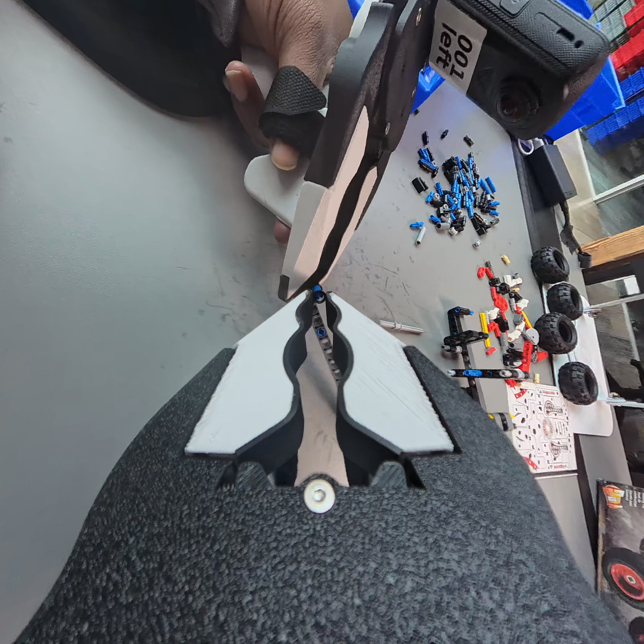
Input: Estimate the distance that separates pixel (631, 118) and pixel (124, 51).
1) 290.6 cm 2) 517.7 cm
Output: 2
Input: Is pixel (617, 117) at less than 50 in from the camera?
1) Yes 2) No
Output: 2
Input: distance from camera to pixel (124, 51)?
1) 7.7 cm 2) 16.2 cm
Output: 2
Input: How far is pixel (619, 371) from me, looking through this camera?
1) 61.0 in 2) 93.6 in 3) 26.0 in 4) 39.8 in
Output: 2
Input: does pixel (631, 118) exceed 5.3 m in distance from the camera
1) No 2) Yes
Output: 1
